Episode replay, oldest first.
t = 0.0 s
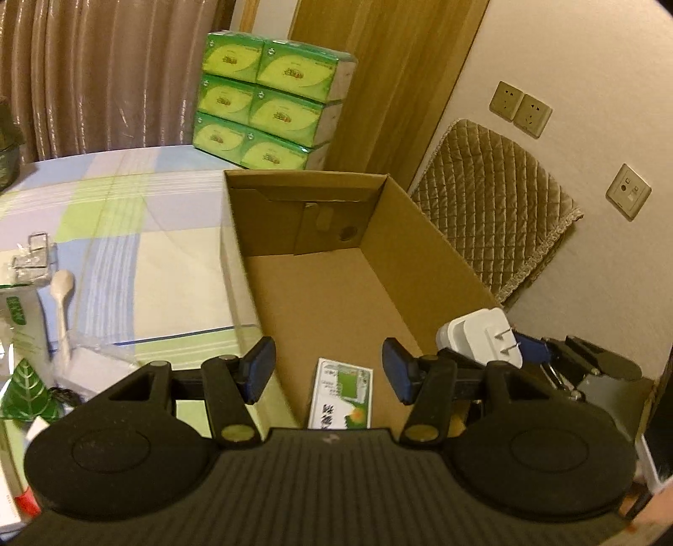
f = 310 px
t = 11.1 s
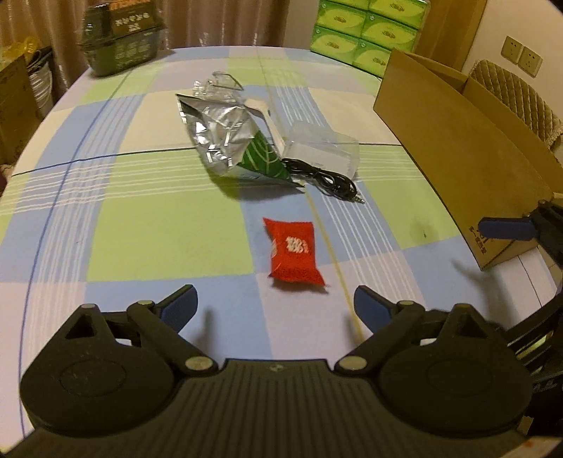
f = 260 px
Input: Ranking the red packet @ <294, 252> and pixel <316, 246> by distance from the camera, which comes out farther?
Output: pixel <316, 246>
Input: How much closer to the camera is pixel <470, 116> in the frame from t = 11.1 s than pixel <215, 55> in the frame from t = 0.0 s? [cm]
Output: 21.6
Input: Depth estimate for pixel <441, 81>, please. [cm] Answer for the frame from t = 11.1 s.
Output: 25.3
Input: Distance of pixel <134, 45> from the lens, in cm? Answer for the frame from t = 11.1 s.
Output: 39.2
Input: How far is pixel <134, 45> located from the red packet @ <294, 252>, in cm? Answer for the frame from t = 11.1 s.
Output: 54.0
